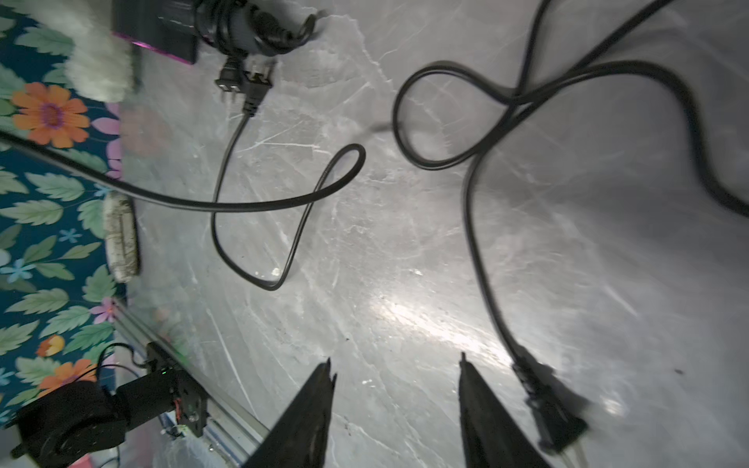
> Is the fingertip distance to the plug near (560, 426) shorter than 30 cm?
yes
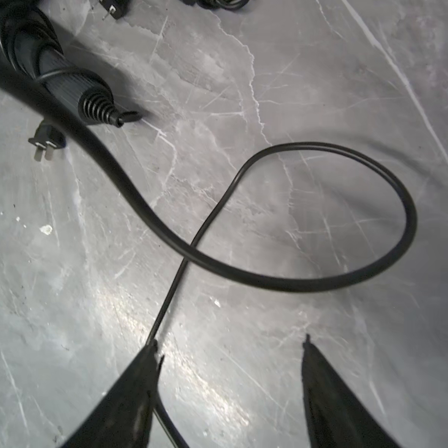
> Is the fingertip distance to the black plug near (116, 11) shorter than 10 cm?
no
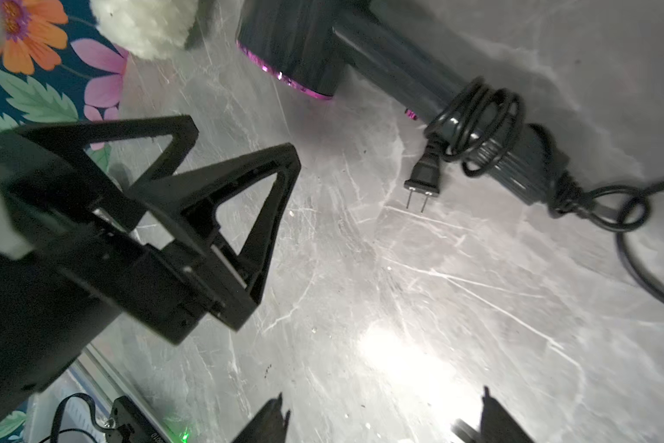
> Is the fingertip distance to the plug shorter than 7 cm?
no
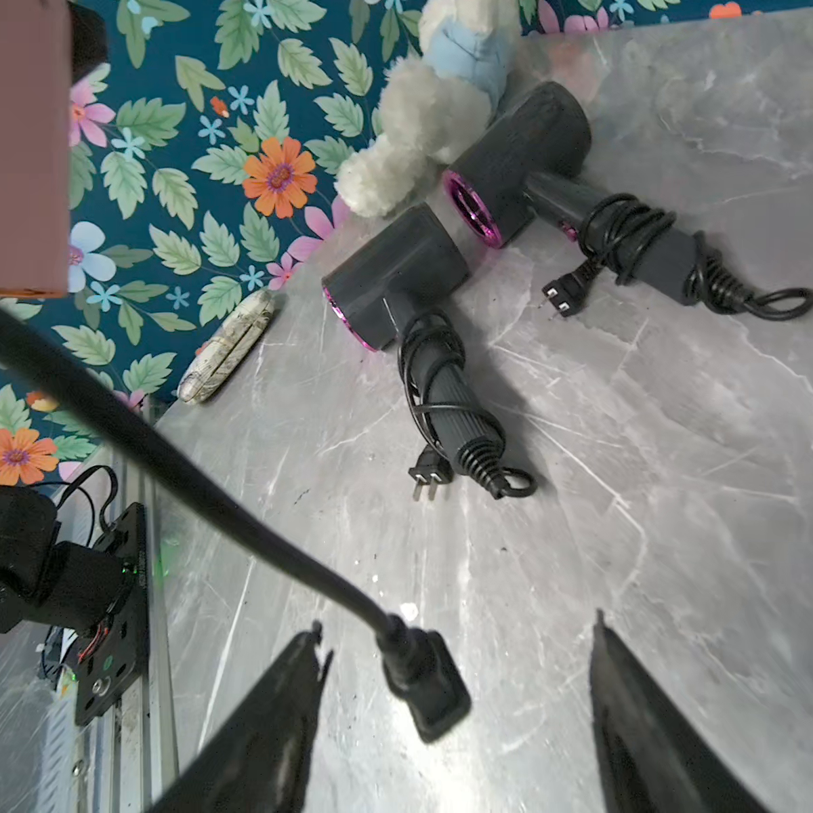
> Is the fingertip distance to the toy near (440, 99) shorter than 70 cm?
yes
